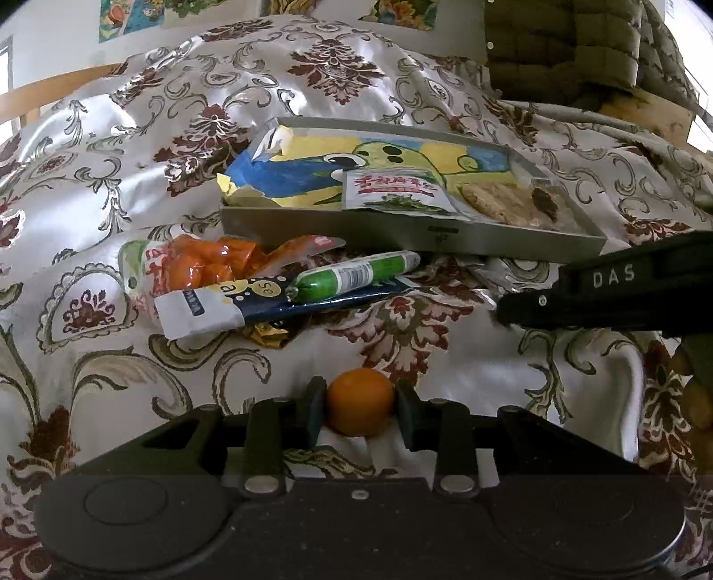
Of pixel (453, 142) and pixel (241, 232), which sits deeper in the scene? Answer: The more distant is pixel (453, 142).
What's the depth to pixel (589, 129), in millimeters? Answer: Pixel (589, 129) sits about 458 mm away.
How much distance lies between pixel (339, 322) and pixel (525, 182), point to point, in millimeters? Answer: Close to 369 mm.
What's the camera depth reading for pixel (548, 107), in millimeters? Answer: I'd say 539 mm.
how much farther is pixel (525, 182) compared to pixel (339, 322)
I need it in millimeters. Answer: The gap is 211 mm.
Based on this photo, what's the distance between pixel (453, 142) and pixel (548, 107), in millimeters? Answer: Close to 347 mm.
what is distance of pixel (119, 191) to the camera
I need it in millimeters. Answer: Maybe 229 mm.
